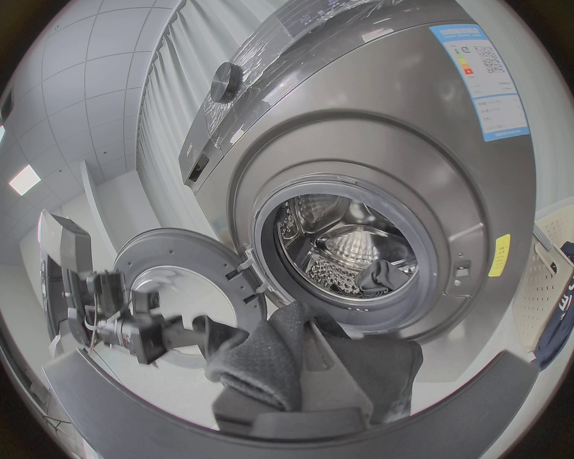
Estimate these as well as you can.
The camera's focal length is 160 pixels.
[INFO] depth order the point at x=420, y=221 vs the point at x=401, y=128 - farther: the point at x=420, y=221
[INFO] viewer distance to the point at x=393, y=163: 12.7 cm
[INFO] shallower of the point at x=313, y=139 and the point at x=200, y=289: the point at x=313, y=139
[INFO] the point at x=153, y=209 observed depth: 294.3 cm
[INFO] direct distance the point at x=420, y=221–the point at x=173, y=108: 188.9 cm
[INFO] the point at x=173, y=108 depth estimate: 101.9 cm
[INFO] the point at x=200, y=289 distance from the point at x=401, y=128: 44.6 cm
